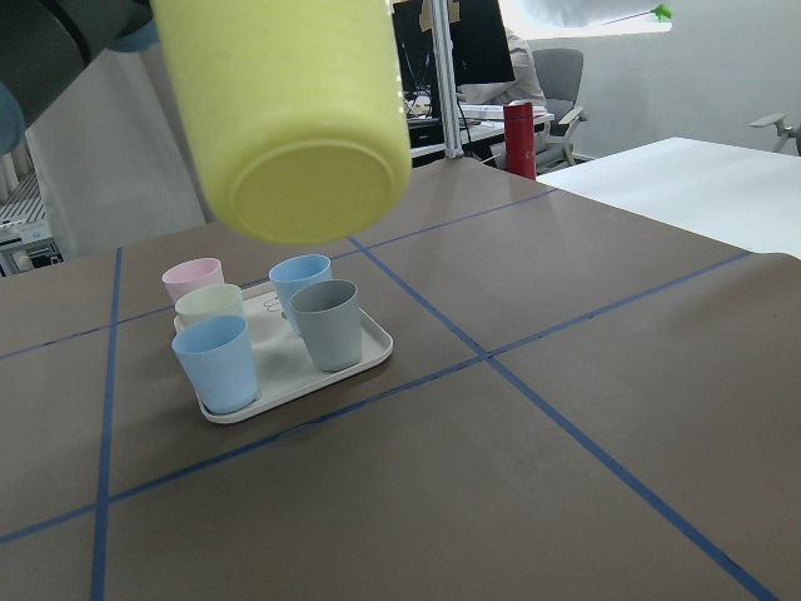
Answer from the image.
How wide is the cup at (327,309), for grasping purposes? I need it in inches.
about 2.7 inches
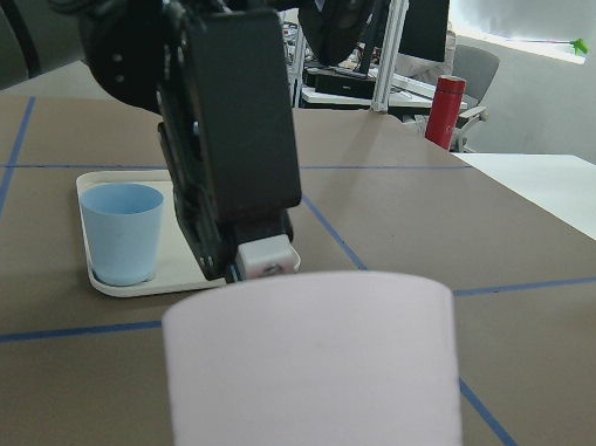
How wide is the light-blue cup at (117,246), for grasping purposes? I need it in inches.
about 2.6 inches
